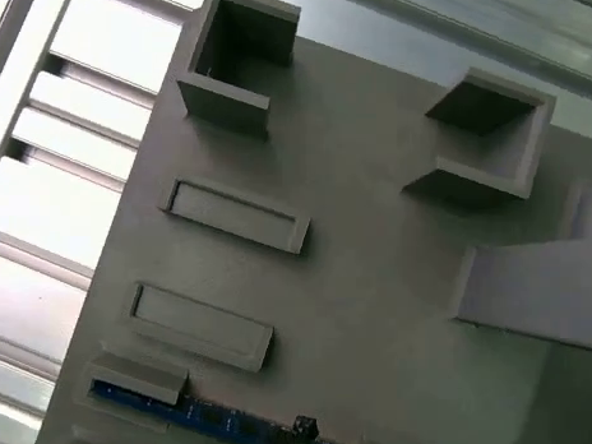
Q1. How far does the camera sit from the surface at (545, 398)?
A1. The surface at (545, 398) has a depth from the camera of 213mm.

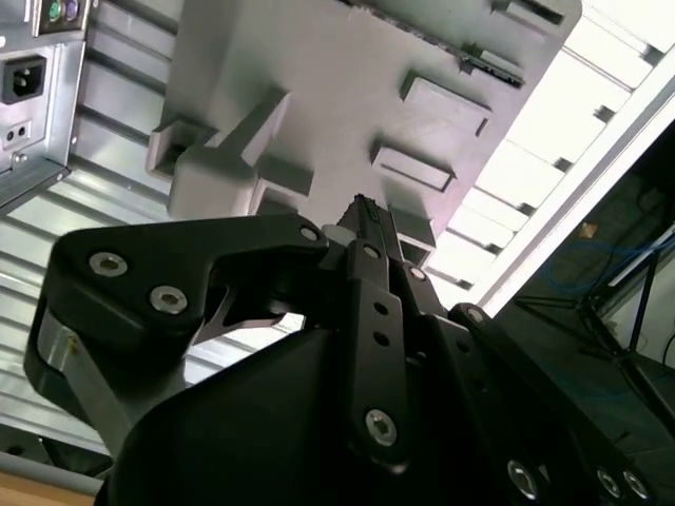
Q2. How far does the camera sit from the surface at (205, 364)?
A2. The surface at (205, 364) has a depth from the camera of 416mm.

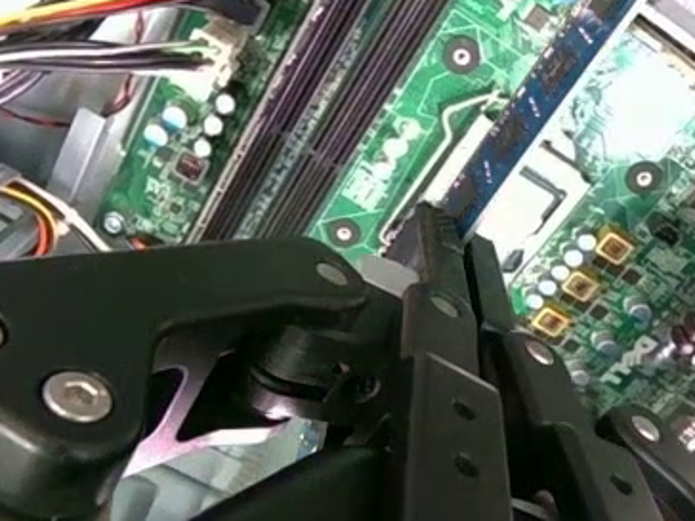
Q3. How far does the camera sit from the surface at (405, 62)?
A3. The surface at (405, 62) has a depth from the camera of 242mm.

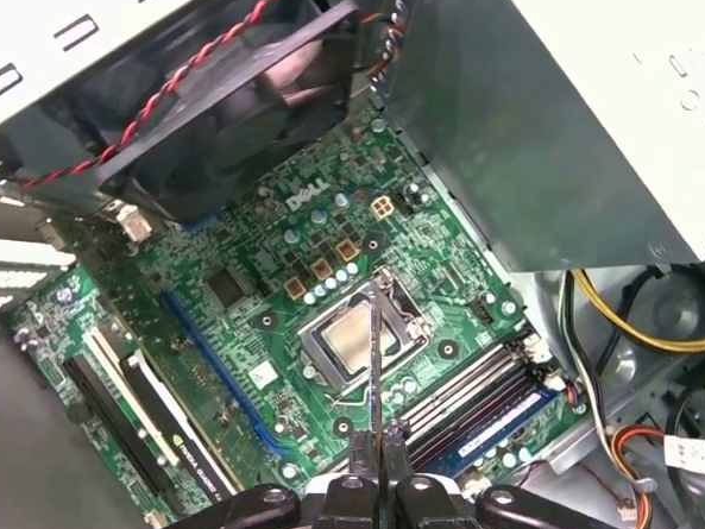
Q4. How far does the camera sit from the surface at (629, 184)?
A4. The surface at (629, 184) has a depth from the camera of 145mm.

